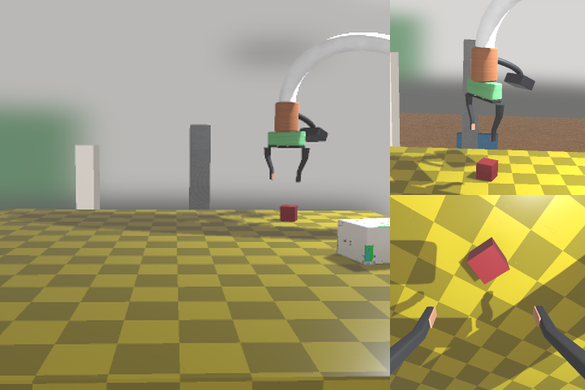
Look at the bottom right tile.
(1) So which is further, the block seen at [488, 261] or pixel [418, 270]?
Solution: Pixel [418, 270]
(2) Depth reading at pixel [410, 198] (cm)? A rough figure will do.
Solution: 17cm
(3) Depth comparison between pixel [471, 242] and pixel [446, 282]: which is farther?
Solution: Pixel [446, 282]
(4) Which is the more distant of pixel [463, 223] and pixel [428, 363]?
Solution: Pixel [428, 363]
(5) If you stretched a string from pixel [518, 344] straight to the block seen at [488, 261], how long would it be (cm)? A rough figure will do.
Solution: 20cm
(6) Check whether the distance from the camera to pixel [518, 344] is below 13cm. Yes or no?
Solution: No
